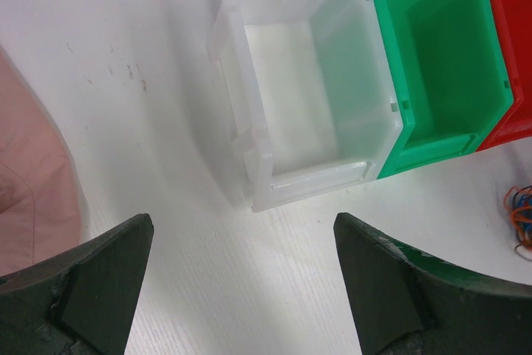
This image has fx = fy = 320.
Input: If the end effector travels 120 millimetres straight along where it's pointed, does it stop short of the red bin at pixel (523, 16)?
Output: yes
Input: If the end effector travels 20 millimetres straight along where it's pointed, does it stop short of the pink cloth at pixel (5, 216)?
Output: yes
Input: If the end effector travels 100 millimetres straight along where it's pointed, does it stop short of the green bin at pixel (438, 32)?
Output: yes
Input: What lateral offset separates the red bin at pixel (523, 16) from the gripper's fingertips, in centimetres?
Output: right: 30.9 centimetres
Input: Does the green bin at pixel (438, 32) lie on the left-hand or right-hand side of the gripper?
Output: right
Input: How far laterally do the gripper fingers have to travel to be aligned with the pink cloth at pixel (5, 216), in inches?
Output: left: 6.4 inches
